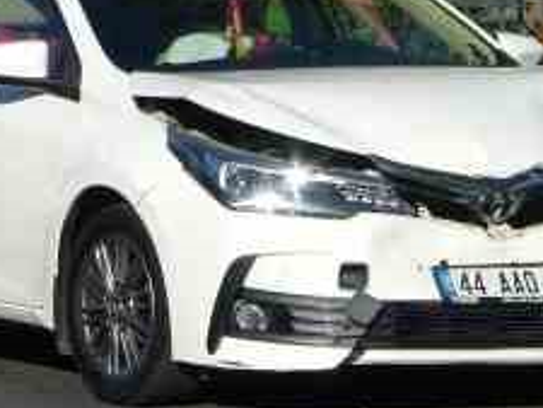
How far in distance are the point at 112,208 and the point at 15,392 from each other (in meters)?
0.78

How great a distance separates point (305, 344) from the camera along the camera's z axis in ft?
31.1

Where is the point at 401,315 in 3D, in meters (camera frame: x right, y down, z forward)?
(0.36, 0.31, 9.42)

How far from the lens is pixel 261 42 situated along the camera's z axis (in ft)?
34.6

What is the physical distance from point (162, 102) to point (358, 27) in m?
1.16

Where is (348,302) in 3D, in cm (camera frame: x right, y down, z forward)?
(21, 27, 940)

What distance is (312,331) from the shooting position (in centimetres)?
947

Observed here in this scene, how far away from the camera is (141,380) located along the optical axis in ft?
32.3

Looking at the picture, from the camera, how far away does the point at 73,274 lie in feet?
33.0

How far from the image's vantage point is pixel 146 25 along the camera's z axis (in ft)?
34.1

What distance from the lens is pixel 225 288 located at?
9467 mm

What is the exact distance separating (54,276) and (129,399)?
19.3 inches

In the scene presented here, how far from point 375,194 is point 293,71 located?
0.94 meters

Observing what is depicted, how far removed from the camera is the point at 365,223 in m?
9.38

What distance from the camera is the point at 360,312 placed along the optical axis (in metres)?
9.40

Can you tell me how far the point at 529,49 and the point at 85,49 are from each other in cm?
162

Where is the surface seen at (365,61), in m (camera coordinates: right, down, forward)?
(0.29, -0.44, 10.58)

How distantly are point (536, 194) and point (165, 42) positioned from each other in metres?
1.42
